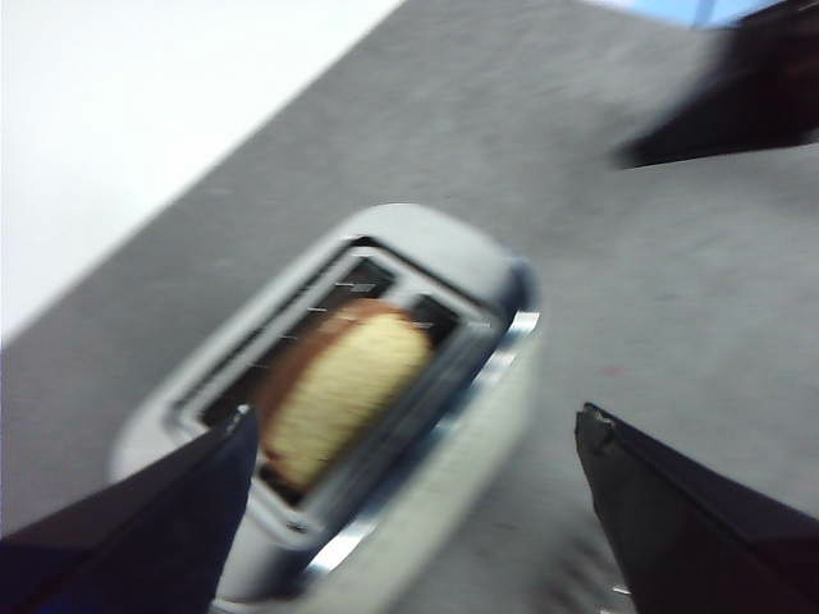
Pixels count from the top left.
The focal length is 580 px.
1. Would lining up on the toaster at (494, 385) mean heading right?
Yes
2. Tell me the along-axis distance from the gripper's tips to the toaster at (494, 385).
Around 0.179 meters
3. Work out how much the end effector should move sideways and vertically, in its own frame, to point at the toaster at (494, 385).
Right: 0.043 meters and down: 0.086 meters
